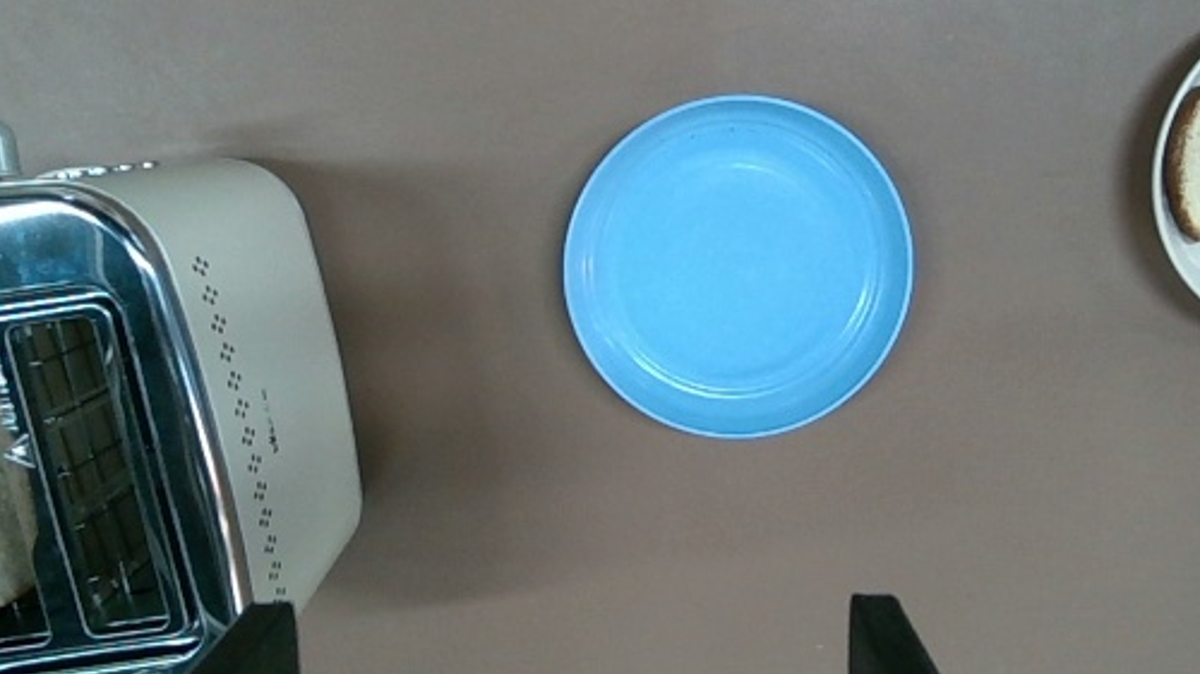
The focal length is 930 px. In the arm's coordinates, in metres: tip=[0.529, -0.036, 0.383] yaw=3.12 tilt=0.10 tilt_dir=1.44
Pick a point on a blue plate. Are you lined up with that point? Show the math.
Blue plate: pixel (740, 248)
Going straight down, the gripper lands at: (628, 245)
Error right in the image ≈ 0.065 m
Error up in the image ≈ -0.003 m
Image right, in the arm's axes = (cos(yaw), sin(yaw)) = (cos(3.12), sin(3.12)) = (-1.000, 0.022)
Image up, in the arm's axes = (-sin(yaw), cos(yaw)) = (-0.022, -1.000)
Move = error right × image right + error up × image up = 0.065 × (-1.000, 0.022) + (-0.003) × (-0.022, -1.000) = (-0.065, 0.004) m
New position = tip + move = (0.529, -0.036) + (-0.065, 0.004) = (0.464, -0.032) m
Distance to move = √((-0.065)² + 0.004²) = 0.065 m
Lined up (within 0.02 m)? 0.065 ≥ 0.02, so no
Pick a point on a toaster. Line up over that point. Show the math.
Toaster: pixel (138, 303)
Going straight down, the gripper lands at: (628, 245)
Error right in the image ≈ -0.193 m
Error up in the image ≈ 0.010 m, after correcting for the viewing angle (in raw pixels, the point is below the landing spot)
Image right, in the arm's axes = (cos(yaw), sin(yaw)) = (cos(3.12), sin(3.12)) = (-1.000, 0.022)
Image up, in the arm's axes = (-sin(yaw), cos(yaw)) = (-0.022, -1.000)
Move = error right × image right + error up × image up = -0.193 × (-1.000, 0.022) + 0.010 × (-0.022, -1.000) = (0.193, -0.014) m
New position = tip + move = (0.529, -0.036) + (0.193, -0.014) = (0.722, -0.050) m
Distance to move = √(0.193² + (-0.014)²) = 0.194 m
Lined up to begin with (within 0.02 m)? 0.194 ≥ 0.02, so no
